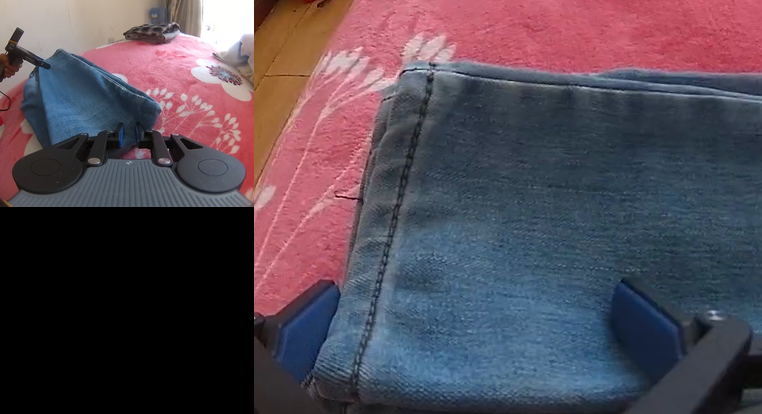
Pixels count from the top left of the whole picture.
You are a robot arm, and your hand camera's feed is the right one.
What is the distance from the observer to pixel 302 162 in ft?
0.842

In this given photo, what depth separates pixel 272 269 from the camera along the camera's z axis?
0.215m

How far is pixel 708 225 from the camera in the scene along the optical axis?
16.7 centimetres

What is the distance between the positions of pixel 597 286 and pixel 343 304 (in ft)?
0.245

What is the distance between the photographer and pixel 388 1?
13.15 inches

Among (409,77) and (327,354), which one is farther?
(409,77)

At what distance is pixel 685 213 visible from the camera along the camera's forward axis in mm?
169

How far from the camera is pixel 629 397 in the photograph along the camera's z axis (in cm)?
12.3

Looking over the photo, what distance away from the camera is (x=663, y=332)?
4.17 inches

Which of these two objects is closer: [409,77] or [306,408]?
[306,408]

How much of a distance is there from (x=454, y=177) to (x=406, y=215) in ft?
0.066

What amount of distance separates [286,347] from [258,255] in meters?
0.143

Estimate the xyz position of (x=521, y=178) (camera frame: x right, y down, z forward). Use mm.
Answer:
(4, -9, 169)

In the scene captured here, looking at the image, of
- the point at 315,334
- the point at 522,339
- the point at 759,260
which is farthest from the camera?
the point at 759,260

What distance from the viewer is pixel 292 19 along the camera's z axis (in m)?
1.164

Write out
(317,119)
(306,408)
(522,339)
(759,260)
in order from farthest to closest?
(317,119) > (759,260) > (522,339) > (306,408)

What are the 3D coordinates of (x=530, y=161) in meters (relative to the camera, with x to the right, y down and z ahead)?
(0.007, -0.015, 0.171)

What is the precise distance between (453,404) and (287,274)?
12.3cm

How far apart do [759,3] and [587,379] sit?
275mm

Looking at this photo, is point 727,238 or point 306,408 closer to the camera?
point 306,408

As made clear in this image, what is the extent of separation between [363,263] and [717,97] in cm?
13.9

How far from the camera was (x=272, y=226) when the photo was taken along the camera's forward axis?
0.233 m

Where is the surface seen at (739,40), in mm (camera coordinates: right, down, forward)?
(135, -93, 267)
